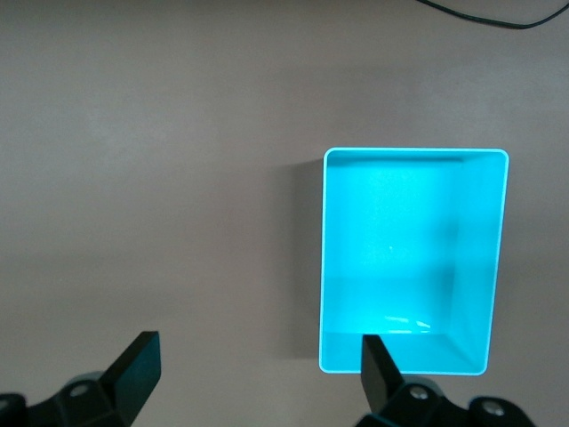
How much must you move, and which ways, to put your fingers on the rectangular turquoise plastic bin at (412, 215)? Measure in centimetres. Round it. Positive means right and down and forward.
22, -1, 39
